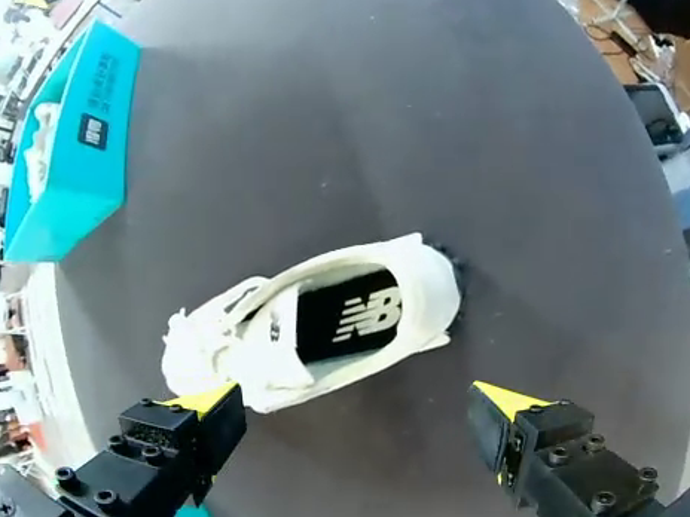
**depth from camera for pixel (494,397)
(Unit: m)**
0.086

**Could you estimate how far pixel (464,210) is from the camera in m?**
0.248

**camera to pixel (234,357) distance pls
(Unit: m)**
0.209

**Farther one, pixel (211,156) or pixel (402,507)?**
pixel (211,156)

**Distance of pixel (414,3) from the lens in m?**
0.275

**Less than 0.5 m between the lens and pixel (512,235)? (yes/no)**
yes

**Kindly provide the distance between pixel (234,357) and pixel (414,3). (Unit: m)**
0.410

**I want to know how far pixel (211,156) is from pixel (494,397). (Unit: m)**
0.356

